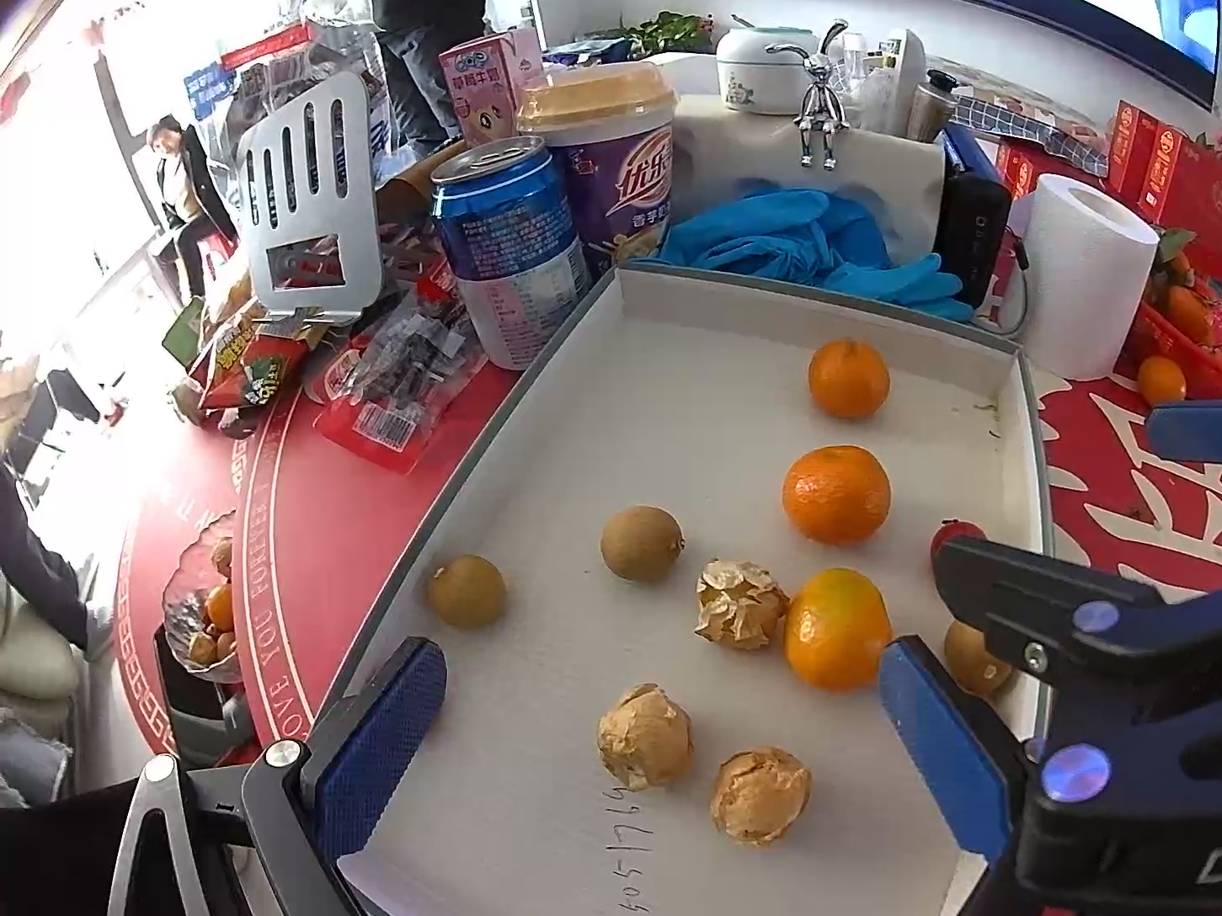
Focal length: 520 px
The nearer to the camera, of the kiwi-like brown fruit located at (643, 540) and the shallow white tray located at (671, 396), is the kiwi-like brown fruit.
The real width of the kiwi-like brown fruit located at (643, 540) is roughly twenty-seven millimetres.
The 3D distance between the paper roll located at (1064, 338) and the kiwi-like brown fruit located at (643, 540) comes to two hundred fifty-one millimetres.
